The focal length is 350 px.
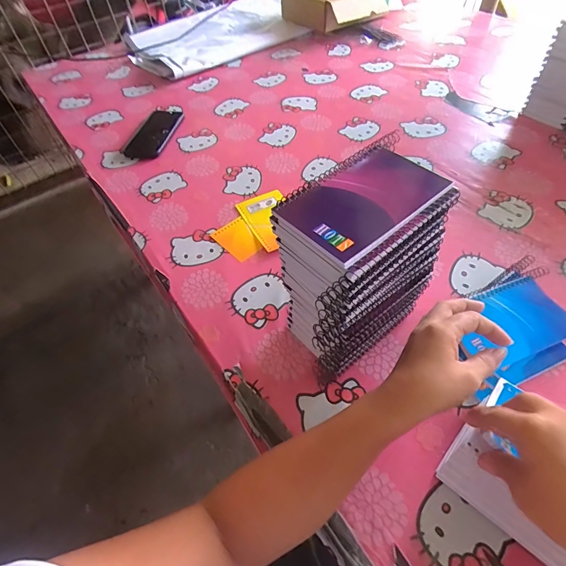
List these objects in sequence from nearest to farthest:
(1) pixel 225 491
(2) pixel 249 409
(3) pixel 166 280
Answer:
1. (1) pixel 225 491
2. (2) pixel 249 409
3. (3) pixel 166 280

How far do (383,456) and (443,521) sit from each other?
6.9cm

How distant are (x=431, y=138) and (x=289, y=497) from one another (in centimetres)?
67.0

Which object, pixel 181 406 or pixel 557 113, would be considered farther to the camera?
pixel 181 406

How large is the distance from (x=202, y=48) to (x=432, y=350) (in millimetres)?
1026

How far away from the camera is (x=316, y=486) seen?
0.294m

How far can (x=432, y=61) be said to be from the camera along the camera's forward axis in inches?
35.31

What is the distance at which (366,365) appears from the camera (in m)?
0.413

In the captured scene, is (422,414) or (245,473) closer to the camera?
(422,414)

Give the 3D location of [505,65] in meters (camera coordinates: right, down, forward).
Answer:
(0.533, -0.523, 0.849)

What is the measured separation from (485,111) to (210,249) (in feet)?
2.114

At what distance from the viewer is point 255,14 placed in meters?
1.121

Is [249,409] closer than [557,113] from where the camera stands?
Yes

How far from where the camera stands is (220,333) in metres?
0.451

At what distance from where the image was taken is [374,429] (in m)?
0.285

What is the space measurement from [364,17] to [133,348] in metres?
1.547

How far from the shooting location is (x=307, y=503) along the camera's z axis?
294 millimetres

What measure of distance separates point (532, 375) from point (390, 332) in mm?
155

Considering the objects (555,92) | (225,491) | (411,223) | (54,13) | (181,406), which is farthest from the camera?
(181,406)

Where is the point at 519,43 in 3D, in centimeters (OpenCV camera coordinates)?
(61.5, -62.2, 92.1)

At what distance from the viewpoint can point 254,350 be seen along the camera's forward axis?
0.428m

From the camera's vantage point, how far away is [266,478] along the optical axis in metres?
0.301

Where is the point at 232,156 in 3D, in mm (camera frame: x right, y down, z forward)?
(-97, -245, 685)
